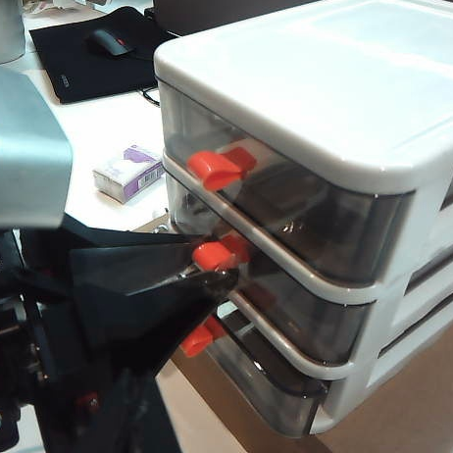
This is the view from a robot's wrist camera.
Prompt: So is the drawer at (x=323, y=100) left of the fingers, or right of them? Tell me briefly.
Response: Pretty sure it's right.

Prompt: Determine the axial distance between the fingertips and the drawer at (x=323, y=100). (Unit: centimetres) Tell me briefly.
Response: 10.2 cm forward.

